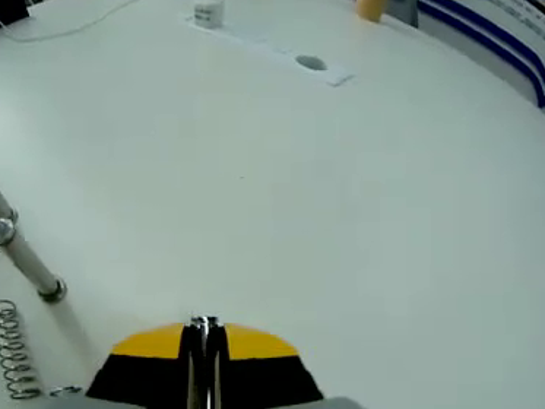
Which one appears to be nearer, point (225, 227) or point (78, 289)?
point (78, 289)

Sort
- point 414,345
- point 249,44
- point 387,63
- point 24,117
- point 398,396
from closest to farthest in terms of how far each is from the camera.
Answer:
point 398,396, point 414,345, point 24,117, point 249,44, point 387,63

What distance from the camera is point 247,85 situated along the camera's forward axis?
0.947 ft

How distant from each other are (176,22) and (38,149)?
31.6 centimetres

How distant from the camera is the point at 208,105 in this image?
255 millimetres

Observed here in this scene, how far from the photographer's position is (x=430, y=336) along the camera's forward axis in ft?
0.514

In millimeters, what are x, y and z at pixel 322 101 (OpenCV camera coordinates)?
(53, -101, 295)

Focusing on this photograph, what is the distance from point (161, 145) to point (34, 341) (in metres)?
0.160

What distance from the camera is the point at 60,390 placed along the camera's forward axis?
98mm

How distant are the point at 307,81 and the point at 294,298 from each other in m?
0.245

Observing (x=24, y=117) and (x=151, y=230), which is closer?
(x=151, y=230)

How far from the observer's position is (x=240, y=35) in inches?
15.01

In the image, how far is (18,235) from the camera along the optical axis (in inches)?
3.54

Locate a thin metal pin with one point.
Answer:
(200, 381)

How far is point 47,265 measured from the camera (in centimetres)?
13.6

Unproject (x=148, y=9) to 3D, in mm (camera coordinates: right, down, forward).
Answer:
(-205, -348, 434)

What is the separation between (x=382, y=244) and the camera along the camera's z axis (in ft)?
0.637

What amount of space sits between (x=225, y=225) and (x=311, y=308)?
69 mm
